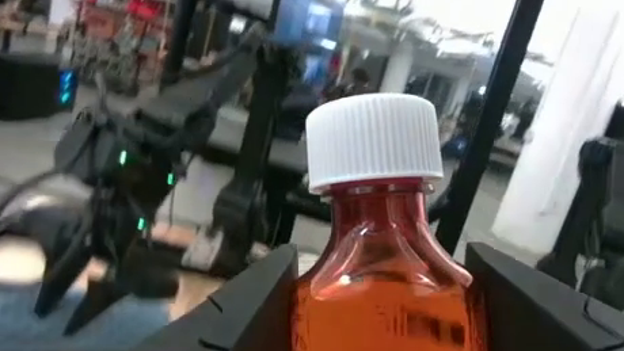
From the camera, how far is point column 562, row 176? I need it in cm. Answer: ~393.5 cm
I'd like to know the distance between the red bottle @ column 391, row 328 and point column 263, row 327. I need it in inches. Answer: ~0.9 in
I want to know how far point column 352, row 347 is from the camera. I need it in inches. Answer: ~3.2 in
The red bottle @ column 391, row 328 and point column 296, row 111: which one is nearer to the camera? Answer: The red bottle @ column 391, row 328
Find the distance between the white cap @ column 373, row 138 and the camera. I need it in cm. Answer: ~8.8 cm
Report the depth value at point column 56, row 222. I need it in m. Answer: ~0.445 m
